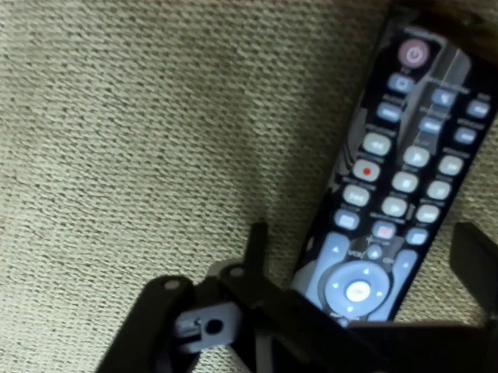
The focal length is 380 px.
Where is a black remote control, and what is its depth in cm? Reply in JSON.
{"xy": [442, 70], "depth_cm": 11.9}
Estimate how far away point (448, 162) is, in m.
0.132
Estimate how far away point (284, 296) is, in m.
0.099
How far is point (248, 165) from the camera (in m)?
0.151
